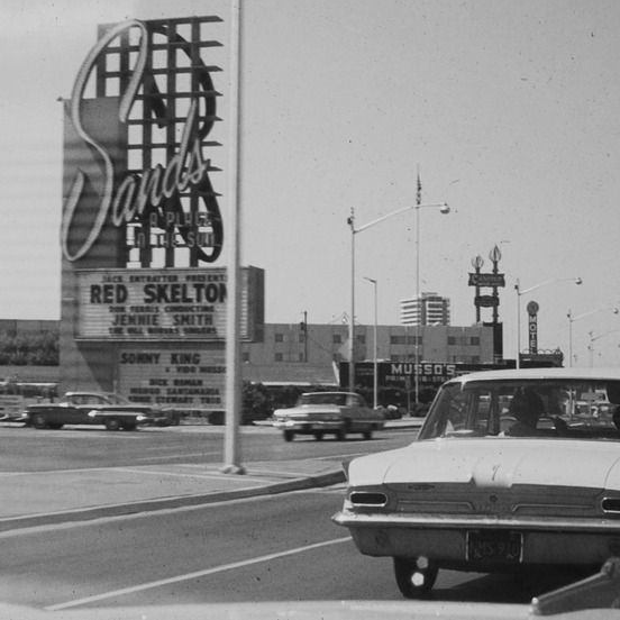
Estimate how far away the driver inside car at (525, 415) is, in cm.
889.1
